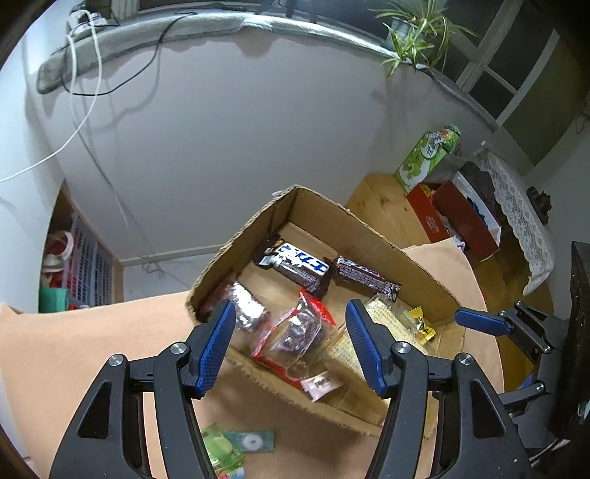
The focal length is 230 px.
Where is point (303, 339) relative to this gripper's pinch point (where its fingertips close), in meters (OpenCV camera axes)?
(0.011, 0.046, 0.050)

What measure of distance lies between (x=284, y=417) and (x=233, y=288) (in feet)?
0.442

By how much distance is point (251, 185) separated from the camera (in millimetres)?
653

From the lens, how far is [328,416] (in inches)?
5.13

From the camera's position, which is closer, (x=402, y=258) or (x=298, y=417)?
(x=298, y=417)

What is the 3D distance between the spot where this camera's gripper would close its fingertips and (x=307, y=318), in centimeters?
6.8

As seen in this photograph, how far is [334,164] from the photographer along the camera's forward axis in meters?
0.671

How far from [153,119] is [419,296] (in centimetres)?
55.9

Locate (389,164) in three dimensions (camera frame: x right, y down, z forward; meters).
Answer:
(0.361, -0.297, 0.742)

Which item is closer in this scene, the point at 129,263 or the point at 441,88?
the point at 441,88

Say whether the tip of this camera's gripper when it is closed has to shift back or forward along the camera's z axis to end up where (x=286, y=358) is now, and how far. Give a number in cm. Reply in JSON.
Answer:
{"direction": "forward", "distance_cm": 4.5}

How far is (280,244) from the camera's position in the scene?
0.230 metres

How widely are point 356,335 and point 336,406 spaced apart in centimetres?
14.6

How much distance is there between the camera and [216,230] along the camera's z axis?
80.5 centimetres

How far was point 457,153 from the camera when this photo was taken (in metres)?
0.645

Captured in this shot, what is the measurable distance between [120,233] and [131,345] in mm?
637

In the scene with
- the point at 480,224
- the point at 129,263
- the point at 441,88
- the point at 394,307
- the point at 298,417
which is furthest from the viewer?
the point at 129,263

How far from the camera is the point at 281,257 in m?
0.221

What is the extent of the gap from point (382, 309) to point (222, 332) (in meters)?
0.167

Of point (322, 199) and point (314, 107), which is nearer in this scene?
point (322, 199)

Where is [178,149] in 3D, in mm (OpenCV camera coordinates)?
(-262, -224, 448)

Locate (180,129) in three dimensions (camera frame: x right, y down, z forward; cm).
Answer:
(-24.2, -25.1, 40.5)

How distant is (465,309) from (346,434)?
171 mm

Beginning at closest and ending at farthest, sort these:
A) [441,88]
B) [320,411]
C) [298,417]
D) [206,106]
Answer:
[320,411] < [298,417] < [206,106] < [441,88]

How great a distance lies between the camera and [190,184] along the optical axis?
564mm

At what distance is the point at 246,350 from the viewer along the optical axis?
17.5 cm

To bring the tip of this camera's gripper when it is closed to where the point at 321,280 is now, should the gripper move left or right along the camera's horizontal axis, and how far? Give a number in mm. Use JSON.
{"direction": "right", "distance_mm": 30}
